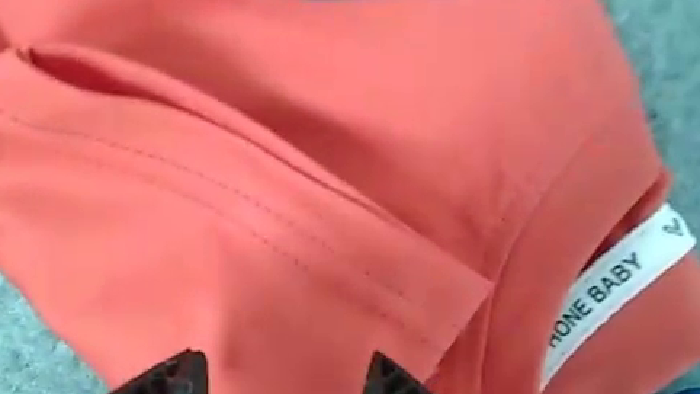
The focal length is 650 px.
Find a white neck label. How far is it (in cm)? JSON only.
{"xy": [617, 297], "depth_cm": 14.9}
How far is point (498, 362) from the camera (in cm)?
15.8
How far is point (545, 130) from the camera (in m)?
0.147
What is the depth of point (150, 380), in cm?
11.7
